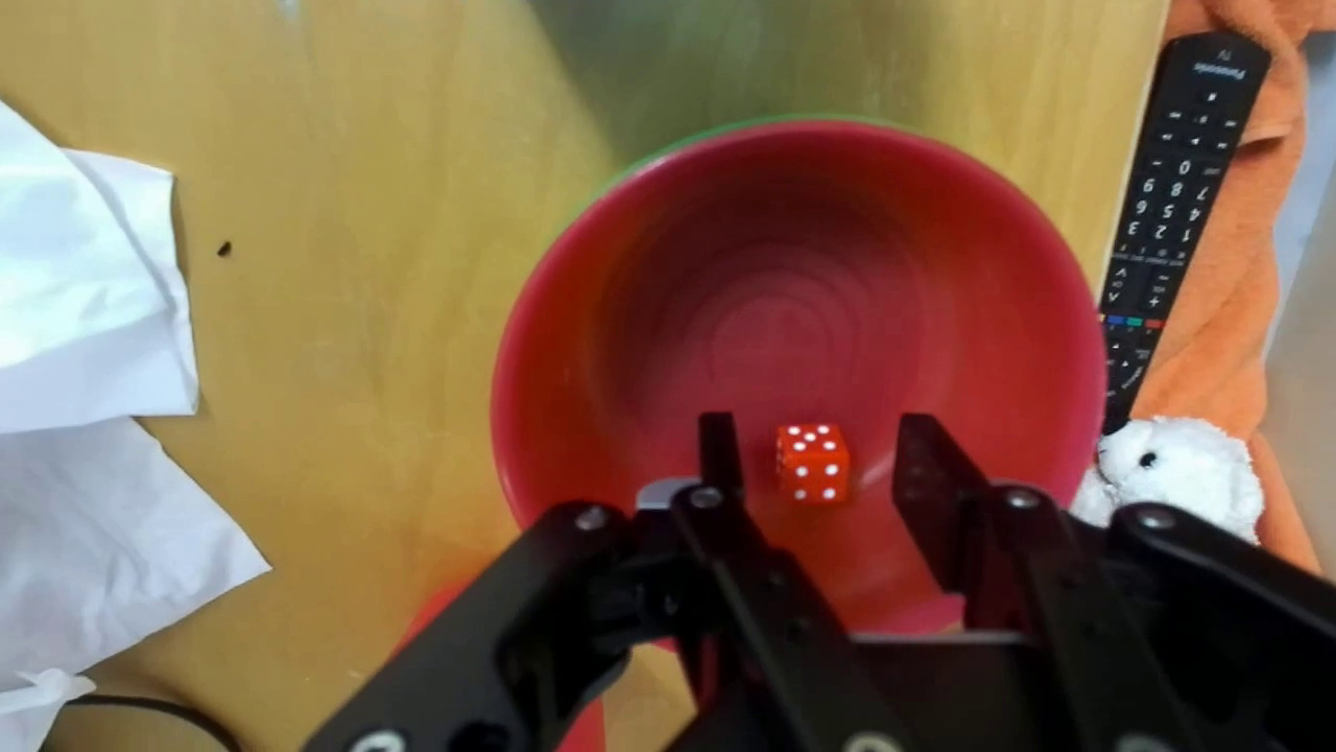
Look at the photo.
From this photo, how wide is the red die? Answer in centimeters.
approximately 1.8 cm
Find the depth of the red die. Answer in centimeters.
approximately 18.7 cm
Give the depth of the light tan wooden countertop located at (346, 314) relative to the camera. Answer in centimeters.
approximately 19.4 cm
Depth estimate for the red bowl, please. Answer in centimeters.
approximately 18.2 cm
